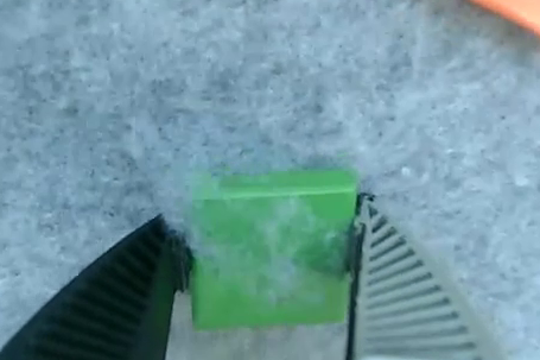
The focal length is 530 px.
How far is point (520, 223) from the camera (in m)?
0.117
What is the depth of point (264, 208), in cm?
11.1
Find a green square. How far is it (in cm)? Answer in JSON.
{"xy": [266, 216], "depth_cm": 11.1}
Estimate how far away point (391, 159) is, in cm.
11.1
